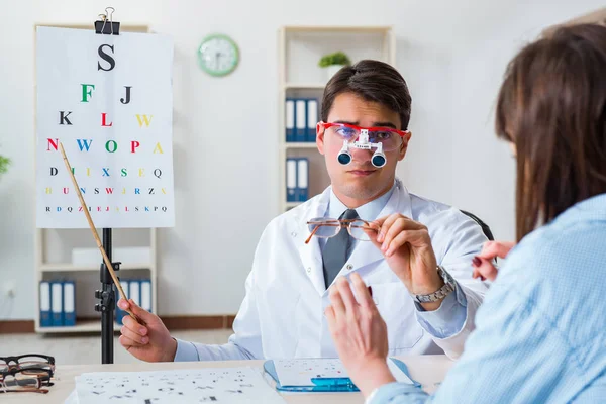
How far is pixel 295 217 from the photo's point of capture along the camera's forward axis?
1.92m

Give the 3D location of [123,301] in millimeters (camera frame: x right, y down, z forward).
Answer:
(-382, 212, 1413)

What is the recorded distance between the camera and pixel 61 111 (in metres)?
1.92

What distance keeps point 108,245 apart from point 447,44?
11.6 ft

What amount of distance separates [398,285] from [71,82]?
111cm

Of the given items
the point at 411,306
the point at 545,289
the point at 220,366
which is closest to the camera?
the point at 545,289

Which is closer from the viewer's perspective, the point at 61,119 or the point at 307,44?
the point at 61,119

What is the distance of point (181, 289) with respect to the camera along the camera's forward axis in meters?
4.75

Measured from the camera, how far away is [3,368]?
1.27 meters

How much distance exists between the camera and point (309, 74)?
4.76 meters

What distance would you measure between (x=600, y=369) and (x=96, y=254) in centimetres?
414

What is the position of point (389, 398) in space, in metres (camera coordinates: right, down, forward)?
(0.11, 0.25, 0.85)

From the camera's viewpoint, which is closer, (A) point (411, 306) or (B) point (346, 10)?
(A) point (411, 306)

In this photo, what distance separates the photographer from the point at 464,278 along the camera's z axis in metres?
1.62

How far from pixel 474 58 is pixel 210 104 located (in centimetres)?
189

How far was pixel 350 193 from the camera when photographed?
184 cm

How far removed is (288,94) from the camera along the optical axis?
15.7 ft

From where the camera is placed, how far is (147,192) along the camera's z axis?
2.01 meters

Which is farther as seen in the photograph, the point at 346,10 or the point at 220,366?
the point at 346,10

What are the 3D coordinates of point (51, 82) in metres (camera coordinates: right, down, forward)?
(-0.73, -0.35, 1.92)

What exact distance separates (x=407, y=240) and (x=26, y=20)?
411 cm

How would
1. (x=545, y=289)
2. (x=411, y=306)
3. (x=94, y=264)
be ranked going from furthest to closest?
(x=94, y=264) → (x=411, y=306) → (x=545, y=289)

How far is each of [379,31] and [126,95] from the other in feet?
9.89
